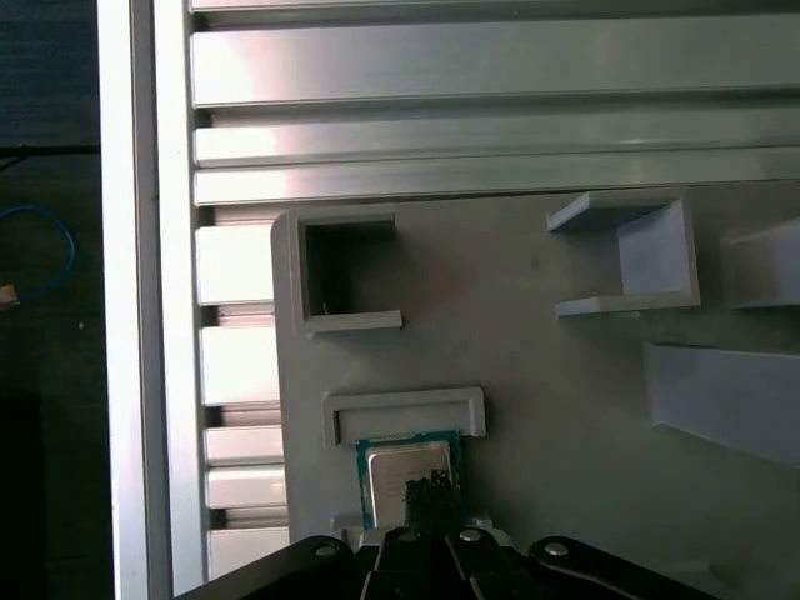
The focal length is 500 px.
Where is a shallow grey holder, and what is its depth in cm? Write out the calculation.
Position in the image: (648, 221)
Edge pixels: (617, 192), (628, 310)
Size in pixels = √((628 − 617)² + (310 − 192)²) = 119 px
Physical size ≈ 3.8 cm
Distance from the camera = focal length × physical size ÷ size in pixels = 500 × 3.8 ÷ 119 = 16.0 cm
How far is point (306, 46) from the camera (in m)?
0.200
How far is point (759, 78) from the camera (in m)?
0.203
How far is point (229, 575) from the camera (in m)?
0.092
